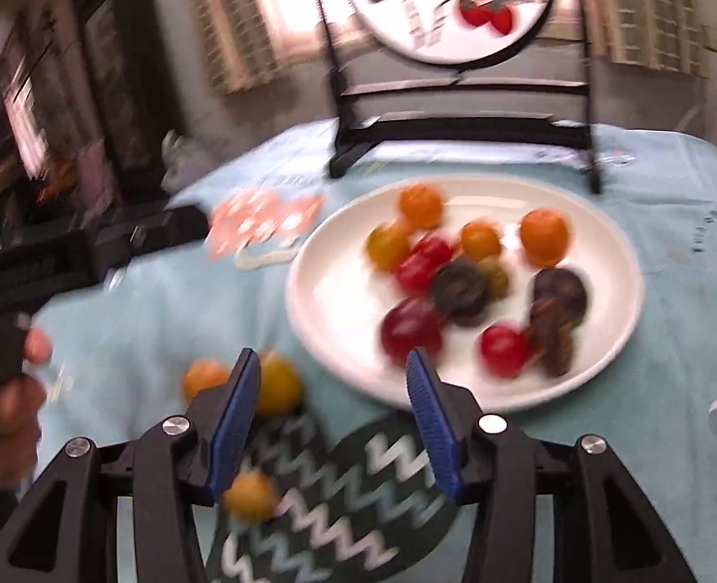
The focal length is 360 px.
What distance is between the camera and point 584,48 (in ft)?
0.923

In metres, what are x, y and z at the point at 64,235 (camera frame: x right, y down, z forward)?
(-0.081, -0.014, 0.074)

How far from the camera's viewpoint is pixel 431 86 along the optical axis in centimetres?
40.1

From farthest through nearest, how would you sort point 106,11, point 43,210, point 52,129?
point 43,210
point 52,129
point 106,11

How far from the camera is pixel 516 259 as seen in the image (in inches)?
10.51

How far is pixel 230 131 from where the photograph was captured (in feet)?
4.449

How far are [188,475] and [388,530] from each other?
12.2 centimetres

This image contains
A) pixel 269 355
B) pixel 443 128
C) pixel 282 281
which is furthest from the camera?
pixel 443 128

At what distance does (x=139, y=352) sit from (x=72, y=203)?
2906 mm

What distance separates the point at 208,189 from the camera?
50.7 cm

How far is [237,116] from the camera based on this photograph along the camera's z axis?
50.90 inches

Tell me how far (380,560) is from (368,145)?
0.535 metres

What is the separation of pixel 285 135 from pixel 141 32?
45.53 inches

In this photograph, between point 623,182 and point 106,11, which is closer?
point 623,182

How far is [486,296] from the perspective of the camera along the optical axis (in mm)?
213

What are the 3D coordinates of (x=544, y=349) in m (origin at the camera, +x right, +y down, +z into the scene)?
(0.095, 0.031, 0.165)

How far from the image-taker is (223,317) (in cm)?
28.5

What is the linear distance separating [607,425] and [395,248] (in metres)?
0.194

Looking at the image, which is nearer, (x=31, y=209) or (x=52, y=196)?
(x=52, y=196)

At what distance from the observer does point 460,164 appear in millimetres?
431

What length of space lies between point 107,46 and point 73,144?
881mm

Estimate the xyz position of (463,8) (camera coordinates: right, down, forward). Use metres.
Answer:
(0.131, -0.329, 0.312)

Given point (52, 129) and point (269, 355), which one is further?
point (52, 129)
